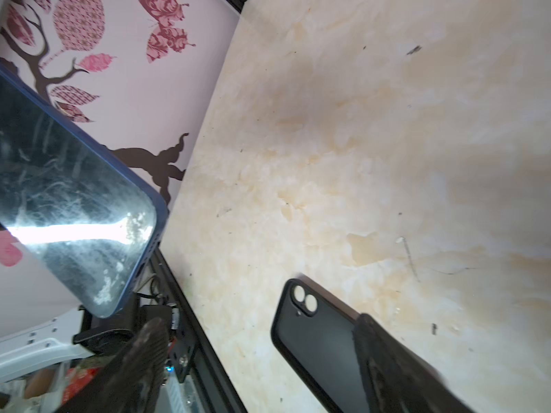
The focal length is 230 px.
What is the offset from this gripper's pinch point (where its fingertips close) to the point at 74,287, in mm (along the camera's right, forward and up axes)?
(-95, 18, 7)

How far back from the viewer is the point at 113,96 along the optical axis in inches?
21.79

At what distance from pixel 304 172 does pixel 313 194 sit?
0.04 meters

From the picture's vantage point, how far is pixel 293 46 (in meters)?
0.40

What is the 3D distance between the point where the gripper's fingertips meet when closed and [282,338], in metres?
0.20

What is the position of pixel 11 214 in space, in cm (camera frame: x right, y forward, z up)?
(-14.5, 11.7, -0.4)

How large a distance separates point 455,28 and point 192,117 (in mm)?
636

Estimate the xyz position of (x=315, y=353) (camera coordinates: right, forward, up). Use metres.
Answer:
(0.037, 0.235, -0.133)

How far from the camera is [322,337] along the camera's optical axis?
233 millimetres

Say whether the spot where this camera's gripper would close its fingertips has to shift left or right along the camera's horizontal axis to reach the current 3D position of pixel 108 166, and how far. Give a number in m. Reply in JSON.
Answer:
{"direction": "left", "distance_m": 0.067}

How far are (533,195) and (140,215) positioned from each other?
0.757 feet

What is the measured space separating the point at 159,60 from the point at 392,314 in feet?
2.40

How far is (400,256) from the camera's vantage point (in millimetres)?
205

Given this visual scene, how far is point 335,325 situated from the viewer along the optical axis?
0.23 meters

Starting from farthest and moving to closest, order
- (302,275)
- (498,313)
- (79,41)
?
1. (79,41)
2. (302,275)
3. (498,313)

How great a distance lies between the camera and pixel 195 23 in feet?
2.07

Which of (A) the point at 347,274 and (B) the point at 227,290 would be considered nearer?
(A) the point at 347,274

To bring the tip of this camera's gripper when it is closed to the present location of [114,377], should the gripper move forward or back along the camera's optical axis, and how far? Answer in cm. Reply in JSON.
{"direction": "back", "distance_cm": 3.2}

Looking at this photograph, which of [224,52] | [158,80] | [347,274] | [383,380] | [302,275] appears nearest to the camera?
[383,380]

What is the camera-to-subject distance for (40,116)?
10.4 centimetres

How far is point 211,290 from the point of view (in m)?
0.40

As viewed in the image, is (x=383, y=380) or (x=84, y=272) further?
(x=84, y=272)

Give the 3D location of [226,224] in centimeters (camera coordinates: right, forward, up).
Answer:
(-9.1, 41.6, -2.9)

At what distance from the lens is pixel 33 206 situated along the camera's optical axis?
0.11 meters

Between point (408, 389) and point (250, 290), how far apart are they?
276mm

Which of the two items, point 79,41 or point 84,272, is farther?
point 79,41

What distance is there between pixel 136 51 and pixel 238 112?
1.128 feet
